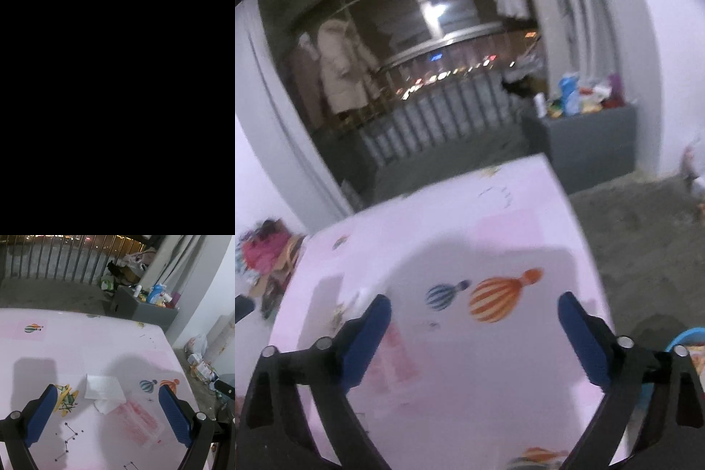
i need the depth for point (118, 411)
Use cm.
27.5 cm
i need the depth for point (177, 413)
Use cm.
8.1 cm
i need the depth for the yellow wrapper at (66, 398)
Use cm.
25.3 cm
